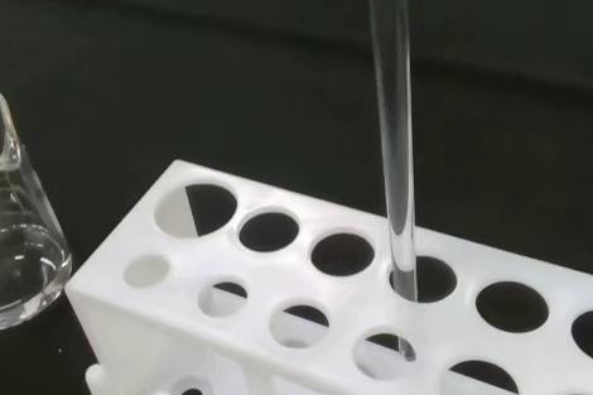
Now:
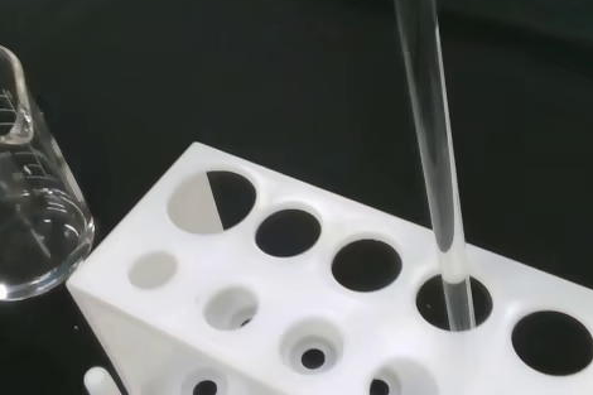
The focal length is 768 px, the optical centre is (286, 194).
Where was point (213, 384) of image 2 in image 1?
[198, 391]
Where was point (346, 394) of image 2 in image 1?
[333, 360]
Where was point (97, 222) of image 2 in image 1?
[74, 254]
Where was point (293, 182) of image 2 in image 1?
[270, 189]
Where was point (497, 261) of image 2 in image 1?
[457, 244]
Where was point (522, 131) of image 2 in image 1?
[466, 153]
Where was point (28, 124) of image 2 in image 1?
[16, 151]
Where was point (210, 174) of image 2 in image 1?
[189, 189]
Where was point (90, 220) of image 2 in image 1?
[67, 252]
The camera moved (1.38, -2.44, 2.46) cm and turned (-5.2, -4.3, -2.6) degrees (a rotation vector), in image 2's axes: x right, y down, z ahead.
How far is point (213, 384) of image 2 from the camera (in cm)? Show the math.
Match in image 1: (198, 391)
Lens distortion: small
With the camera's turn undone = (198, 391) rotated by (5.2, 4.3, 2.6) degrees = (250, 314)
Disparity in y = 314 - 384 = -70 px
Pixels from centre = 314 - 194 = 120 px
Depth = (focal length * move down - pixels from centre * move ahead) / disparity = (768 * (-2.44) - 120 * 2.46) / (-70) = (-1873.92 - 295.2) / (-70) = -2169.12 / (-70) = 31.0 cm
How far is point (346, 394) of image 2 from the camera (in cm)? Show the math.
Match in image 1: (333, 360)
Lens distortion: small
With the camera's turn undone = (333, 360) rotated by (5.2, 4.3, 2.6) degrees = (384, 292)
Disparity in y = 292 - 394 = -102 px
Pixels from centre = 292 - 194 = 98 px
Depth = (focal length * move down - pixels from centre * move ahead) / disparity = (768 * (-2.44) - 98 * 2.46) / (-102) = (-1873.92 - 241.08) / (-102) = -2115 / (-102) = 20.7 cm
